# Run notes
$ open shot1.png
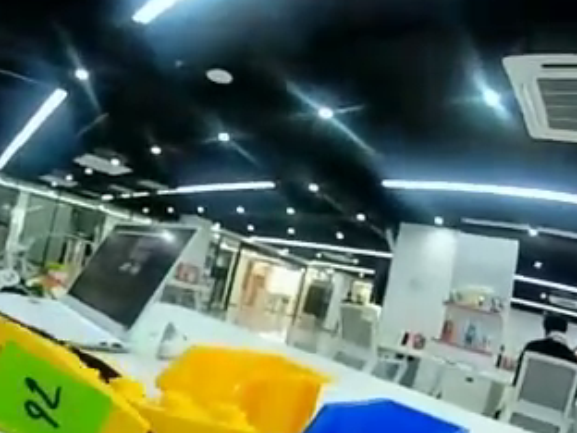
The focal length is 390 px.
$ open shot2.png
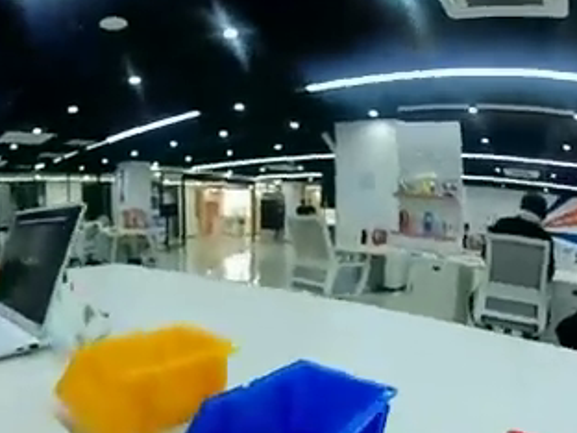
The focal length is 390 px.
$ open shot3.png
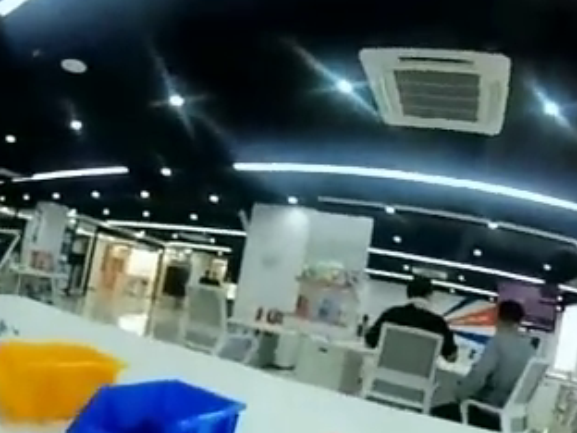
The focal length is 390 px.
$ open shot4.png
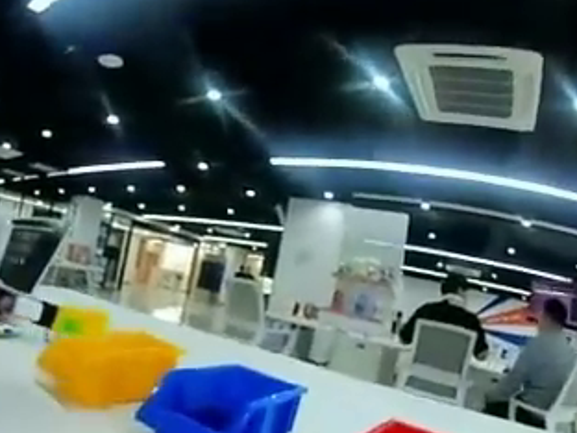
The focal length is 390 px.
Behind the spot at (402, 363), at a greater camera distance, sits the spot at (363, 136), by 4.6 feet.
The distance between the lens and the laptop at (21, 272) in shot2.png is 2.1 feet.
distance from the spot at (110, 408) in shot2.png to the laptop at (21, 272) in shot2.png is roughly 1.7 feet
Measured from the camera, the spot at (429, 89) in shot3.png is 7.8 feet away.
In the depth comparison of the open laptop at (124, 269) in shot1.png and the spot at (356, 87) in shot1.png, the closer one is the open laptop at (124, 269) in shot1.png.
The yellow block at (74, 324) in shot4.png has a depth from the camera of 1.2 feet.
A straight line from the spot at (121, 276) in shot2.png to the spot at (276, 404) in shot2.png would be 3.7 feet long.
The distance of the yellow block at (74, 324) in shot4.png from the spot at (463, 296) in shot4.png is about 9.1 feet.
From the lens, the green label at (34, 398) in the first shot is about 0.2 feet away.
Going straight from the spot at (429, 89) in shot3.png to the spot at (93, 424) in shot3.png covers 8.5 feet.
